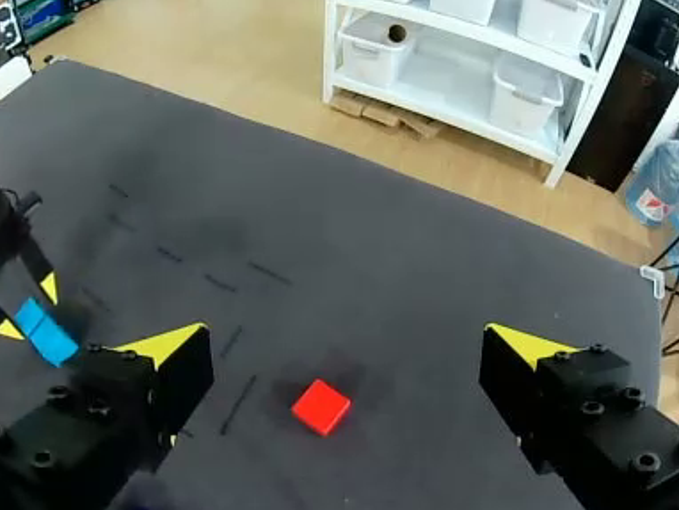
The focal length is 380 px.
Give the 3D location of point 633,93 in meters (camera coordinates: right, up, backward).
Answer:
(1.160, 0.591, -1.038)

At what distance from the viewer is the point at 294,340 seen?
0.309 m

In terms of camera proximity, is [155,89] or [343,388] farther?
[155,89]

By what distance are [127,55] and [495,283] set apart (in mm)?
2603

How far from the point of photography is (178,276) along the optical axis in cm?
33.6

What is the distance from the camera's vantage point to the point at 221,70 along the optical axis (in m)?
1.828

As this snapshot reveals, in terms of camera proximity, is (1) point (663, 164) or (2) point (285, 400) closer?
(2) point (285, 400)

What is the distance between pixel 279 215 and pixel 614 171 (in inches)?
64.58

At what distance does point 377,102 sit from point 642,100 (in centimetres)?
120.1

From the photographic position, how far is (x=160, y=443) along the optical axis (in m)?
0.073

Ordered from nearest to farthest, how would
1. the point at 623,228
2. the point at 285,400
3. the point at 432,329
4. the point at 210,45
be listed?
the point at 285,400, the point at 432,329, the point at 623,228, the point at 210,45

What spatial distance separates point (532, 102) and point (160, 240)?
1.398 metres

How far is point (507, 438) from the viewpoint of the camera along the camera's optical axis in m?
0.259

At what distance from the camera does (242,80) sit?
1.771 metres

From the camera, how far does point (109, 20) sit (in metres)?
2.344

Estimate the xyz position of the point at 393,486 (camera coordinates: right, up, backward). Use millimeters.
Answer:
(37, -176, -242)

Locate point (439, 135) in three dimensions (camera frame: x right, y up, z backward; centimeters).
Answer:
(44.8, 52.6, -157.5)

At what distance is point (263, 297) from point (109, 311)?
0.155m

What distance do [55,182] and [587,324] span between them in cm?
65.5

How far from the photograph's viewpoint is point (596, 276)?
13.51 inches

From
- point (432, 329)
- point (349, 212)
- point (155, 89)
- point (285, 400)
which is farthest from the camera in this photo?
point (155, 89)

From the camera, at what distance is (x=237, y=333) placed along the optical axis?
0.309 m

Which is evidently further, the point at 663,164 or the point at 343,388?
the point at 663,164
